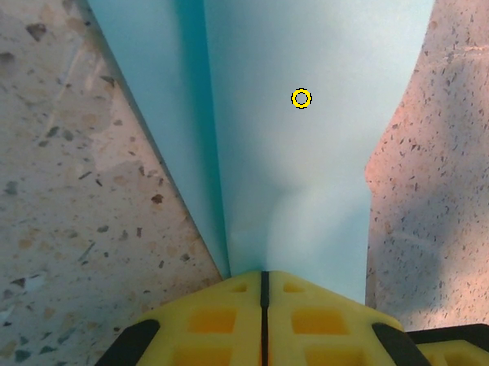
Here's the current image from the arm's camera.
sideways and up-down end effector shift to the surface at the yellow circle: 1.0cm right and 5.1cm up.
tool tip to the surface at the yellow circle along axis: 2.1cm.
